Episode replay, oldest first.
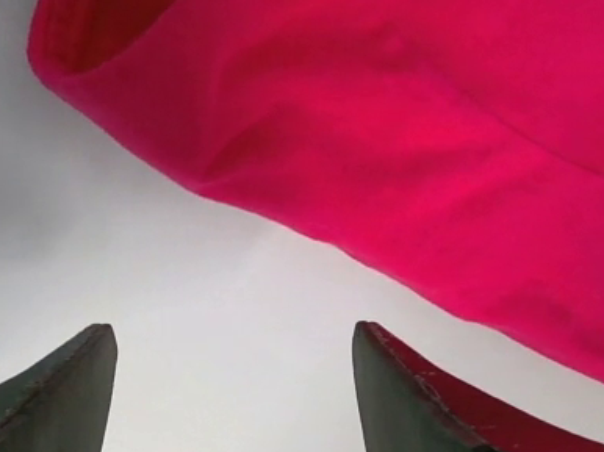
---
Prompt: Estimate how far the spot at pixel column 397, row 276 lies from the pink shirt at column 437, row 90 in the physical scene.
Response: ~61 mm

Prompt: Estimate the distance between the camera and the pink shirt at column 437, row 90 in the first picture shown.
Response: ~186 mm

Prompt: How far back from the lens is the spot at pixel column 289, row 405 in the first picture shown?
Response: ~236 mm

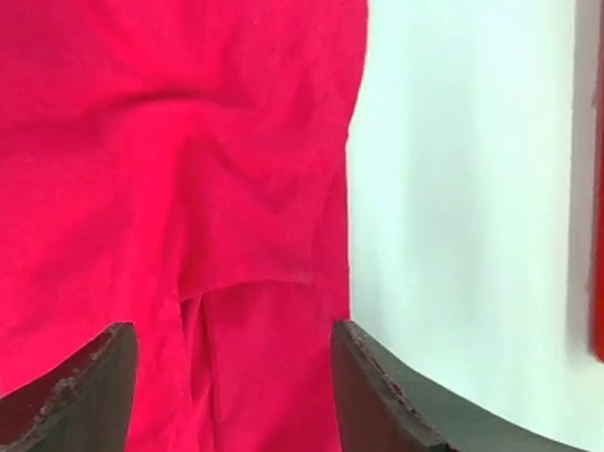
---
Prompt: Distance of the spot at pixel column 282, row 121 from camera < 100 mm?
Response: no

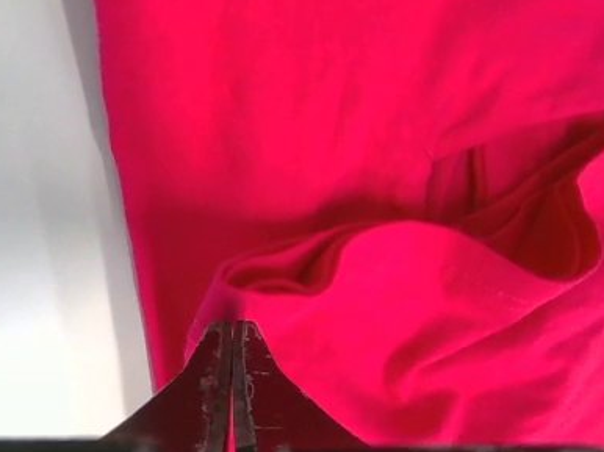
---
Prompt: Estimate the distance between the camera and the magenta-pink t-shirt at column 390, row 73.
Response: ~178 mm

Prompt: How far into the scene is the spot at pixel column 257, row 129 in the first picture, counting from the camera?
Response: ~158 mm

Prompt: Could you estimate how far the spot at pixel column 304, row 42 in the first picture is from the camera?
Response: ~157 mm

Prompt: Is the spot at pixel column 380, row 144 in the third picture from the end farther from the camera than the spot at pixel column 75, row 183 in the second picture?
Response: no

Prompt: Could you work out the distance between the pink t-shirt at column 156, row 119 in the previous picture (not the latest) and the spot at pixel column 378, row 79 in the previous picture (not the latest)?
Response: ~146 mm

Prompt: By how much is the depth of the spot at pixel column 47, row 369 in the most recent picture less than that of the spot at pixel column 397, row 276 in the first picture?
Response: 42 mm

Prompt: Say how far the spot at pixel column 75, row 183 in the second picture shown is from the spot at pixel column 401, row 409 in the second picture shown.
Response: ~217 mm

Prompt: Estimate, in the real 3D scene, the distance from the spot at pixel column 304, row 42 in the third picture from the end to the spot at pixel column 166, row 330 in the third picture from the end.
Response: ~97 mm

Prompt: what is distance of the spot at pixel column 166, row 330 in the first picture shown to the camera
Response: ~191 mm

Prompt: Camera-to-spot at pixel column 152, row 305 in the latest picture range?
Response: ~169 mm

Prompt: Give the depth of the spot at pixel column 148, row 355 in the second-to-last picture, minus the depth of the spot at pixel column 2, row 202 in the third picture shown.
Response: 156 mm

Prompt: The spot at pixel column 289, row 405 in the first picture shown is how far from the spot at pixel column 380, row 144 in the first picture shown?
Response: ~113 mm

